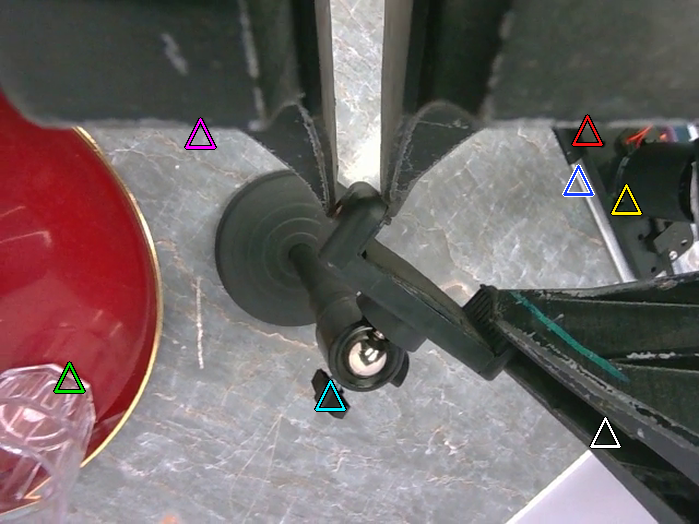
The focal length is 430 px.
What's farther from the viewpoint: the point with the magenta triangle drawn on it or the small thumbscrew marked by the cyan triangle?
the point with the magenta triangle drawn on it

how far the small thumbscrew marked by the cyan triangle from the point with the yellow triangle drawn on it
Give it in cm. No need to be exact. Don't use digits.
thirty-three centimetres

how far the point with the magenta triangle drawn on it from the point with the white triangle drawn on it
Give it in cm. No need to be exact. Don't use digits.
twenty-six centimetres

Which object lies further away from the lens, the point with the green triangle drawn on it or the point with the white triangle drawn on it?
the point with the green triangle drawn on it

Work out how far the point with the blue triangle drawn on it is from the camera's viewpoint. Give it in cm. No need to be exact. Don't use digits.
thirty-seven centimetres

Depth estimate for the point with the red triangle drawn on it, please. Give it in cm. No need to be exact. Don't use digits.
thirty-four centimetres

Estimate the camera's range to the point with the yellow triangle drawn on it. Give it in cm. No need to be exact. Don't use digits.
thirty-five centimetres

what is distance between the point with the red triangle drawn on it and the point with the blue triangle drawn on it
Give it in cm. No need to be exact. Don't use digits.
four centimetres

